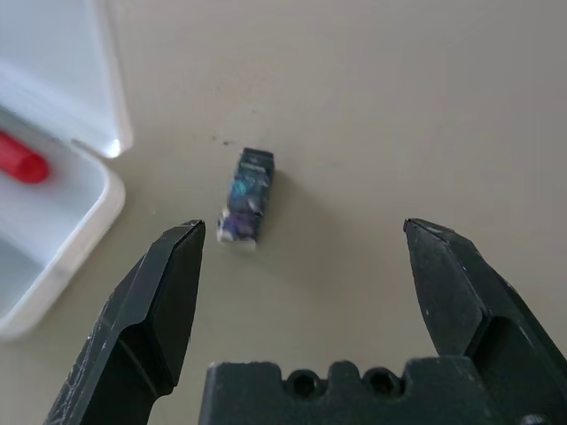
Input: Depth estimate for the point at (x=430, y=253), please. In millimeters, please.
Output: 103 millimeters
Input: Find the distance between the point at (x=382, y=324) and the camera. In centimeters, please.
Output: 14.8 centimeters
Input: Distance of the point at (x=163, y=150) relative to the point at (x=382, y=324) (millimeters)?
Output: 132 millimeters
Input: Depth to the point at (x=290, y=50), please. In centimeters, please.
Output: 19.2 centimeters
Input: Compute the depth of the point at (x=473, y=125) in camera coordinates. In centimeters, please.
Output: 17.7 centimeters
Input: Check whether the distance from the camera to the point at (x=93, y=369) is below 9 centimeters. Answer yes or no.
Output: yes
